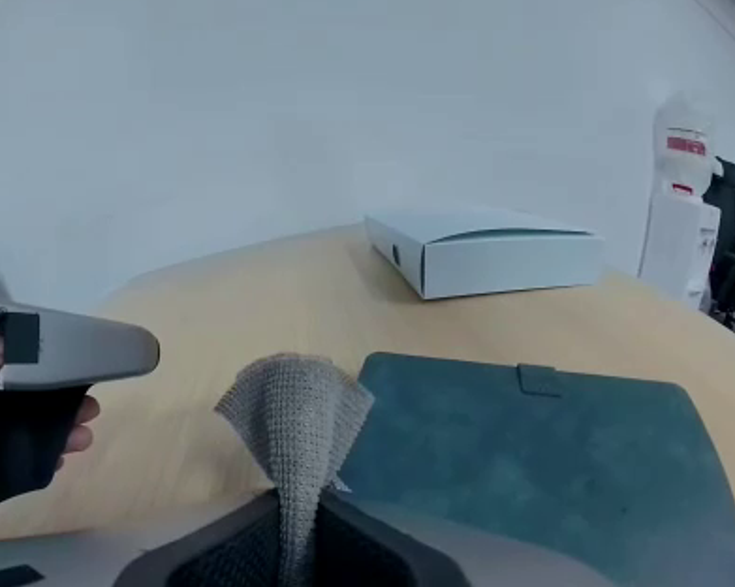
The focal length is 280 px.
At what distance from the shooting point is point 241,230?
87.3 centimetres

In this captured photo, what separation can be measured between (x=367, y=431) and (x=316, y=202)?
0.87 metres

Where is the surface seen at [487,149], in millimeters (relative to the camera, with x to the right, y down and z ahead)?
(426, -502, 975)

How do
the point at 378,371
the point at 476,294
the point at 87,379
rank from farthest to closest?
the point at 476,294
the point at 378,371
the point at 87,379

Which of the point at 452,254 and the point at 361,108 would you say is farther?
the point at 361,108

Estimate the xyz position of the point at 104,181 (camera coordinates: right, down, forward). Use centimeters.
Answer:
(-85.0, -43.6, 70.6)

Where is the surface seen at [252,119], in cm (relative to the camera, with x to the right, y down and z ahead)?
(-32.1, -54.9, 78.9)

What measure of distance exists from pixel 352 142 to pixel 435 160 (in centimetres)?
27.5

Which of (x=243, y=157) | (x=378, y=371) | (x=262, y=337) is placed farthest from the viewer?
(x=243, y=157)

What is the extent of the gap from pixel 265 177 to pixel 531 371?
0.90m

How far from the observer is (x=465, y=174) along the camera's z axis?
3.234 feet

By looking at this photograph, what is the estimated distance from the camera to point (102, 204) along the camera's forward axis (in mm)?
724

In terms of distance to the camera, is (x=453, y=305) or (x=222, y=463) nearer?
(x=222, y=463)

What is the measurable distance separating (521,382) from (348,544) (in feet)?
0.43

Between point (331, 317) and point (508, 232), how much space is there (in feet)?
0.68

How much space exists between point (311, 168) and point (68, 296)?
107.1cm

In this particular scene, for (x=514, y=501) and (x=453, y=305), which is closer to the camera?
(x=514, y=501)

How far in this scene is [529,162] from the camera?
101.9cm

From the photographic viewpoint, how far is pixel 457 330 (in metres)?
0.26

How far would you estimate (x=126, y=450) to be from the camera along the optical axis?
0.13 metres

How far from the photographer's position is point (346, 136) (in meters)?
0.87

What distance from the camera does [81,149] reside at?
651 millimetres

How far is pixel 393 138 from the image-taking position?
901 millimetres
